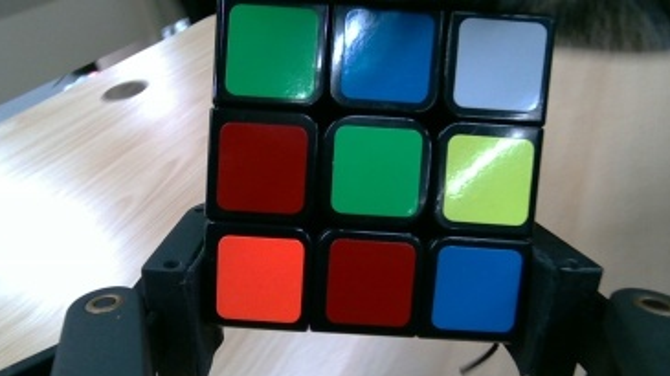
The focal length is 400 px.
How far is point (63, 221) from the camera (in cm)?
27.4
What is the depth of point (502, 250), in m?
0.08
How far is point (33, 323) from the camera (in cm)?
21.1
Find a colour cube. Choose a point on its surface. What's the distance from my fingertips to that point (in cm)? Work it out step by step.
Where the fingertips would meet: at (341, 246), depth ~ 11.4 cm
Colour cube: at (380, 109), depth ~ 7.6 cm
Forward = object depth - fingertip depth = 7.6 - 11.4 = -3.8 cm
Right of the fingertips ~ 0.4 cm
Down from the fingertips ~ -2.9 cm
Total distance = sqrt(forward**2 + right**2 + down**2) = sqrt((-3.8)**2 + 0.4**2 + (-2.9)**2) = 4.8 cm
